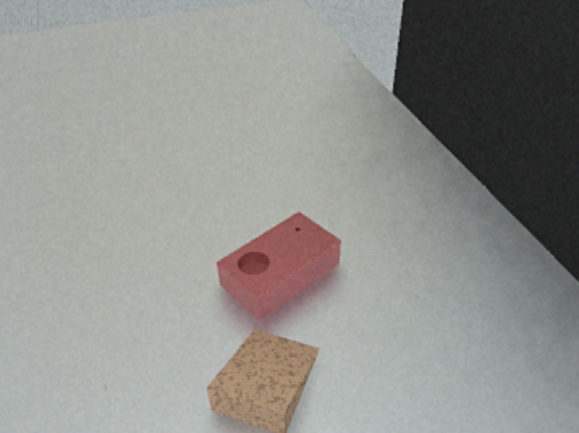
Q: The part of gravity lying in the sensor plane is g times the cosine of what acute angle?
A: 41 degrees
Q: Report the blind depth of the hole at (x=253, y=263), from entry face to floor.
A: 1.4 centimetres
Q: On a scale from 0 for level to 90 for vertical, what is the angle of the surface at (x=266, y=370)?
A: 21 degrees
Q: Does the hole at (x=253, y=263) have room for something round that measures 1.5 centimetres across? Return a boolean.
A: true
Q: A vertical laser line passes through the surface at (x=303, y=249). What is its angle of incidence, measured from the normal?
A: 0 degrees
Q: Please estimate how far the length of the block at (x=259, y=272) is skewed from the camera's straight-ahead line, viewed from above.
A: 48 degrees
